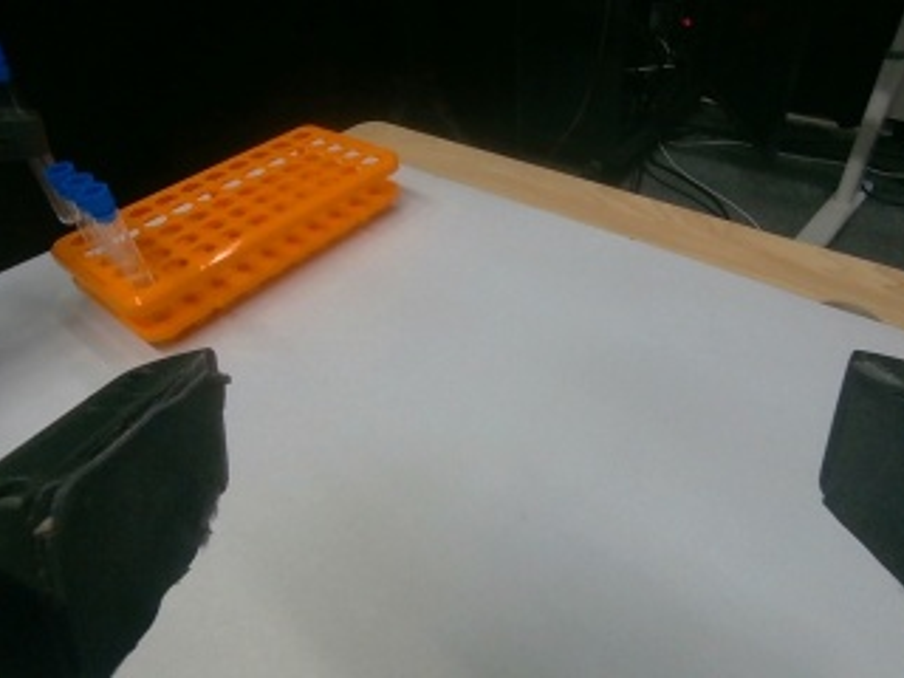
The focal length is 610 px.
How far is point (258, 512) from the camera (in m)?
0.309
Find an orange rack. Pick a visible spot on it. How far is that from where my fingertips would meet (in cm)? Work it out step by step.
Where the fingertips would meet: pixel (507, 385), depth ≈ 11.2 cm
Orange rack: pixel (224, 230), depth ≈ 43.1 cm
Ahead = object depth - fingertip depth = 43.1 - 11.2 = 31.9 cm
Right of the fingertips ≈ -17.4 cm
Down from the fingertips ≈ -8.6 cm
Distance = sqrt(ahead^2 + right^2 + down^2) = sqrt(31.9^2 + (-17.4)^2 + (-8.6)^2) = 37.3 cm
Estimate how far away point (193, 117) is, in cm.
116.9
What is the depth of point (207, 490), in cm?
8.2
